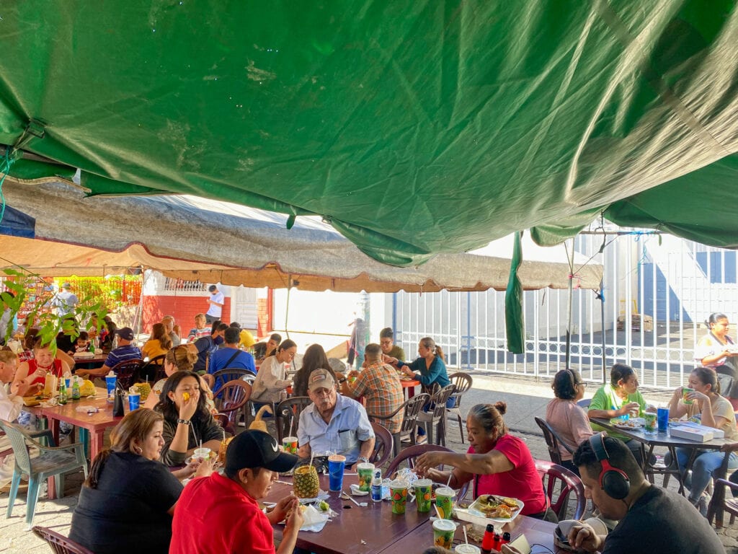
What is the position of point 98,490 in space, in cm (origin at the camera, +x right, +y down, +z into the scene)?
(-144, 113, 280)

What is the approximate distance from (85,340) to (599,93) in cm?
1154

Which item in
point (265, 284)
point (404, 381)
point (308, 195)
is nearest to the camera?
point (308, 195)

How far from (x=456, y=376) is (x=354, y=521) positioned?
6023 millimetres

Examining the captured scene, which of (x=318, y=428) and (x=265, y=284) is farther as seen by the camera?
(x=265, y=284)

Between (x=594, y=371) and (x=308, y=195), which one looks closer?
(x=308, y=195)

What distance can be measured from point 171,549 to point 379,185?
1867mm

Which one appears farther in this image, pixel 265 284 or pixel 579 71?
pixel 265 284

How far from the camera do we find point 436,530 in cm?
267

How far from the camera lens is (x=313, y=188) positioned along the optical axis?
206 cm

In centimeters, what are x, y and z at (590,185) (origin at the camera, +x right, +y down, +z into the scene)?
(97, -40, 230)

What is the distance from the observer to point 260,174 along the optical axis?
5.96ft

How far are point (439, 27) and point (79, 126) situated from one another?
98cm

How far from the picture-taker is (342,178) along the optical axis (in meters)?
1.96

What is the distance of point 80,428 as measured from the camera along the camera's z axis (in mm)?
5988

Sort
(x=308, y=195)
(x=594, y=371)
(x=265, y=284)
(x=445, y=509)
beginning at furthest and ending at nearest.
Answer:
(x=594, y=371) → (x=265, y=284) → (x=445, y=509) → (x=308, y=195)

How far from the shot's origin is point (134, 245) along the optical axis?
11.8 feet

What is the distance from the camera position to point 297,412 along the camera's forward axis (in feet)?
19.2

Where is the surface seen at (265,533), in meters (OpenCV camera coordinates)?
(-0.46, 1.13, 2.33)

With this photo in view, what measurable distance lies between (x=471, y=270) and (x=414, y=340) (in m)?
8.14

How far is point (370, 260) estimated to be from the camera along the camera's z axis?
580cm

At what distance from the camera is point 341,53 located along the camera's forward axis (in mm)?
1097

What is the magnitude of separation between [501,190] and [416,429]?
17.4 ft
